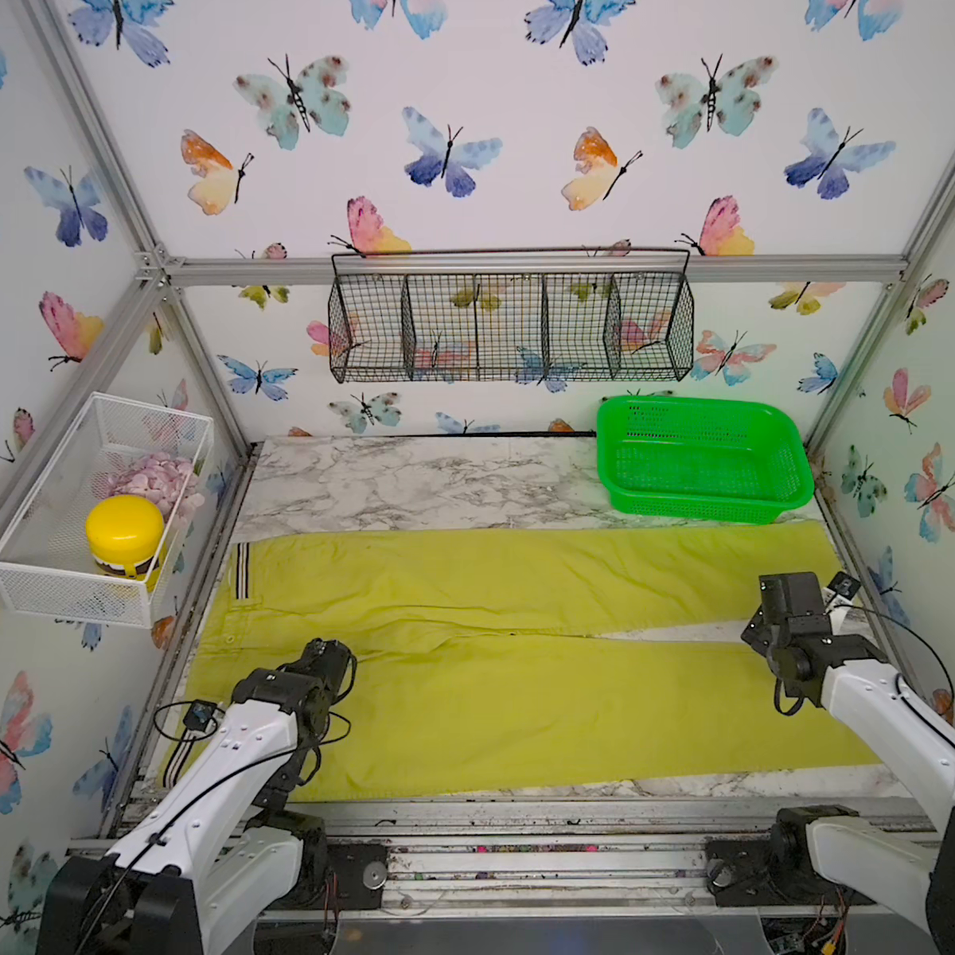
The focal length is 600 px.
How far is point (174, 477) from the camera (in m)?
0.708
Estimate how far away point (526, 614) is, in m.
0.989
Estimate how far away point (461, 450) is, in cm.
123.5
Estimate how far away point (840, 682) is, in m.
0.578
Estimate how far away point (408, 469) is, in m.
1.204
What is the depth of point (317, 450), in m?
1.237
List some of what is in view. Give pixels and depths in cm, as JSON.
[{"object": "pink item in basket", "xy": [172, 481], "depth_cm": 70.1}, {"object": "yellow lidded jar", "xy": [124, 533], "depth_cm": 64.2}, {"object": "green plastic basket", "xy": [705, 459], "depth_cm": 121.5}]
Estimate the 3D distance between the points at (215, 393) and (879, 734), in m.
1.134
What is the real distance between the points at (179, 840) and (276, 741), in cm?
12.1
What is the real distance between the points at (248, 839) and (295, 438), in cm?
81.8
